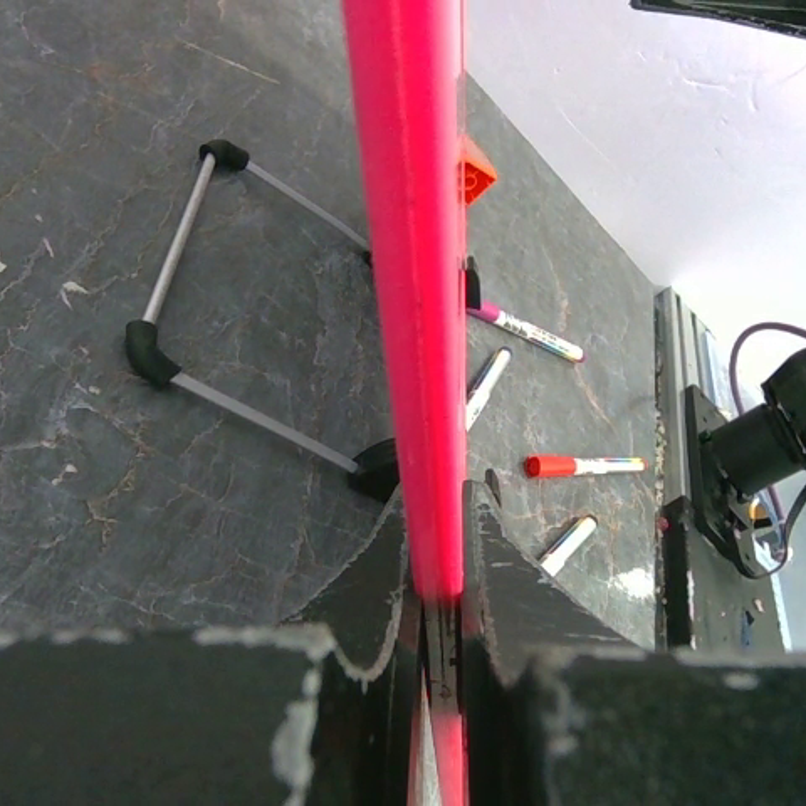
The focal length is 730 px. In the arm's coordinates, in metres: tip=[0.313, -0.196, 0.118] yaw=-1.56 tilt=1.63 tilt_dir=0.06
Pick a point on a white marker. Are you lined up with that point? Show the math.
White marker: pixel (583, 529)
Going straight down, the gripper lands at: (193, 677)
Offset right in the image ≈ 0.197 m
Offset up in the image ≈ 0.138 m
Image right, in the arm's axes = (cos(yaw), sin(yaw)) = (cos(-1.56), sin(-1.56)) = (0.011, -1.000)
Image up, in the arm's axes = (-sin(yaw), cos(yaw)) = (1.000, 0.011)
Move = offset right × image right + offset up × image up = 0.197 × (0.011, -1.000) + 0.138 × (1.000, 0.011) = (0.140, -0.195) m
Target = tip + move = (0.313, -0.196) + (0.140, -0.195) = (0.453, -0.391) m
Distance to move = √(0.140² + (-0.195)²) = 0.240 m
Lined up (within 0.02 m)? 0.240 ≥ 0.02, so no
